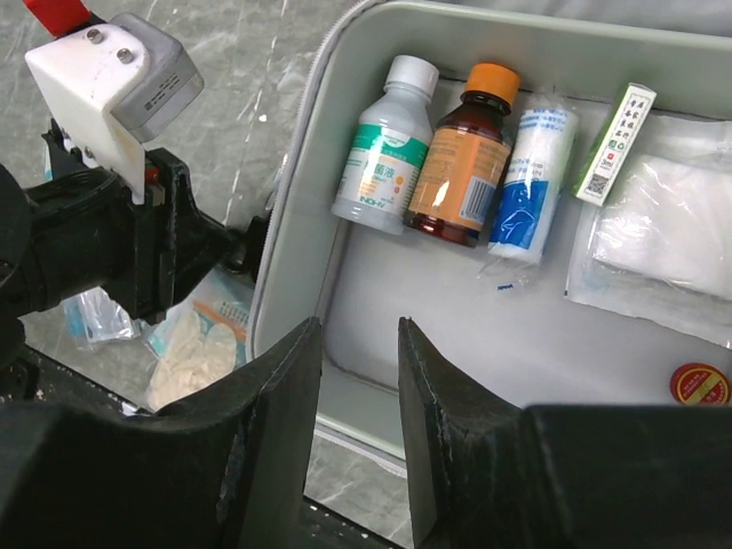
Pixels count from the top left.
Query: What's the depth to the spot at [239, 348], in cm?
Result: Somewhere near 33.5 cm.
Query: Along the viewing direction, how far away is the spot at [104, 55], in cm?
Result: The depth is 18.0 cm.
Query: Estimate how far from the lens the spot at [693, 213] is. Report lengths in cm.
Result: It's roughly 22.1 cm from the lens.
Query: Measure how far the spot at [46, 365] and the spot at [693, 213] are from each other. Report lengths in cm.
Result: Somewhere around 51.3 cm.
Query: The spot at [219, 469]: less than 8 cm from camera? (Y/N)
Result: Y
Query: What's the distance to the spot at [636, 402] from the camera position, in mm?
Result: 248 mm, roughly.
